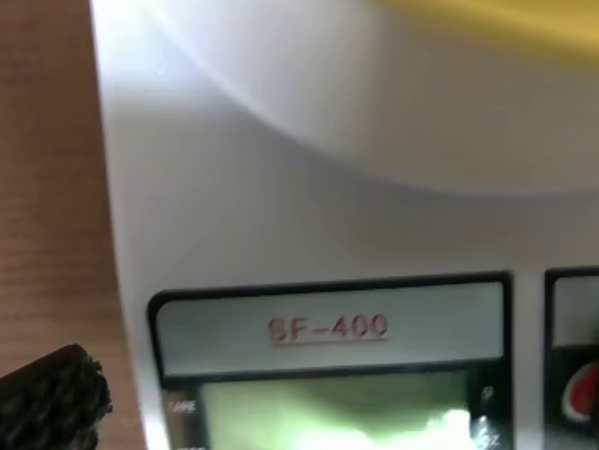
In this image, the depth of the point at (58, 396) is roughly 3.6 in.
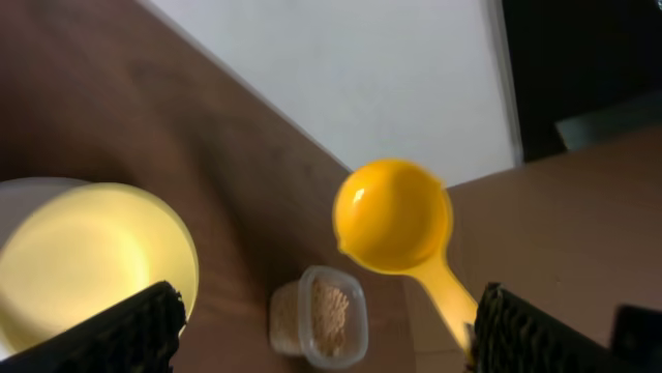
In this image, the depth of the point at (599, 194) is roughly 29.3 in.
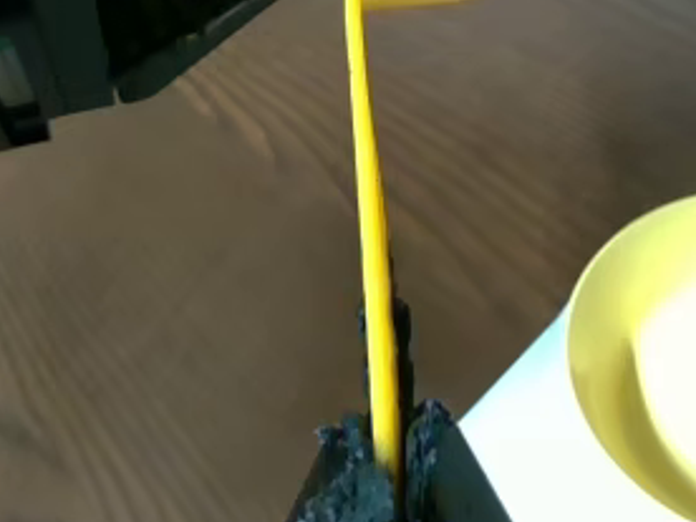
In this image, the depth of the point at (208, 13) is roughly 6.0 in.
